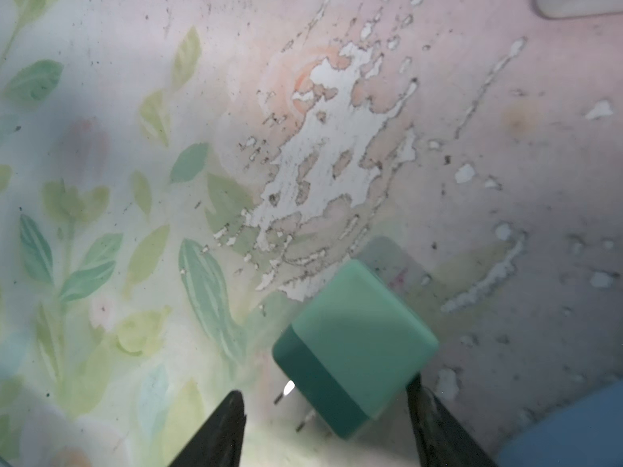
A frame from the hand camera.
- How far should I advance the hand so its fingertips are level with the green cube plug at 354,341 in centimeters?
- approximately 0.6 cm
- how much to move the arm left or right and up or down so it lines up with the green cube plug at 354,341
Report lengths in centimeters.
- right: 1.1 cm, up: 2.1 cm
